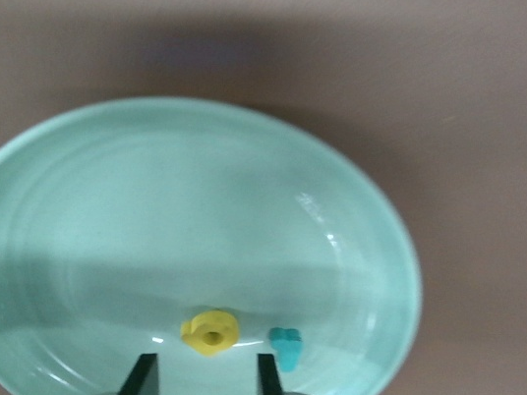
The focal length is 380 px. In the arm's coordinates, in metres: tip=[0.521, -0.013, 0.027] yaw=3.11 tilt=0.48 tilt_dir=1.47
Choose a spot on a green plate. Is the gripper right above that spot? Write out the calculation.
Green plate: pixel (61, 215)
Where the gripper would land: (209, 339)
Offset right in the image ≈ -0.059 m
Offset up in the image ≈ 0.062 m
Image right, in the arm's axes = (cos(yaw), sin(yaw)) = (cos(3.11), sin(3.11)) = (-1.000, 0.032)
Image up, in the arm's axes = (-sin(yaw), cos(yaw)) = (-0.032, -1.000)
Move = offset right * image right + offset up * image up = -0.059 * (-1.000, 0.032) + 0.062 * (-0.032, -1.000) = (0.057, -0.064) m
Goal = tip + move = (0.521, -0.013) + (0.057, -0.064) = (0.578, -0.077) m
Length of the move = sqrt(0.057^2 + (-0.064)^2) = 0.086 m
Lined up (within 0.02 m)? 0.086 >= 0.02, so no
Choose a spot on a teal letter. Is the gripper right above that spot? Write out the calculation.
Teal letter: pixel (285, 347)
Where the gripper would land: (209, 339)
Offset right in the image ≈ 0.037 m
Offset up in the image ≈ -0.010 m
Image right, in the arm's axes = (cos(yaw), sin(yaw)) = (cos(3.11), sin(3.11)) = (-1.000, 0.032)
Image up, in the arm's axes = (-sin(yaw), cos(yaw)) = (-0.032, -1.000)
Move = offset right * image right + offset up * image up = 0.037 * (-1.000, 0.032) + (-0.010) * (-0.032, -1.000) = (-0.037, 0.011) m
Goal = tip + move = (0.521, -0.013) + (-0.037, 0.011) = (0.484, -0.002) m
Length of the move = sqrt((-0.037)^2 + 0.011^2) = 0.039 m
Lined up (within 0.02 m)? 0.039 >= 0.02, so no
